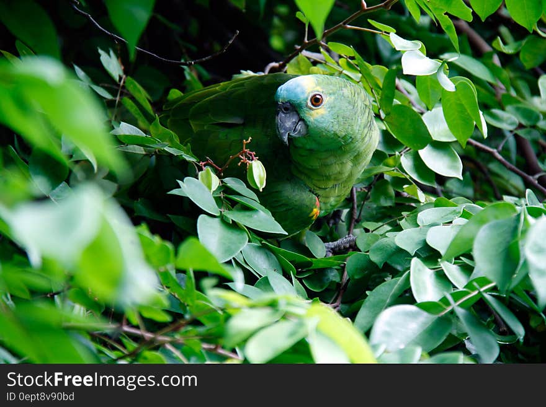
I'd like the distance from the camera to the seed pod @ (x=256, y=175).
=> It's 48.5 cm away.
Kindly provide the distance between the green parrot @ (x=285, y=136) and the green leaf @ (x=87, y=244).
=> I'd say 29.6 cm.
How far is the green parrot @ (x=285, y=136) from where the picture was taken?
=> The green parrot @ (x=285, y=136) sits about 56.4 cm away.
Would you say the green leaf @ (x=87, y=244) sits under 60 cm away from the camera?
=> yep
Report the point-to-point distance between the seed pod @ (x=256, y=175) and the point at (x=34, y=311).
=> roughly 20.1 cm
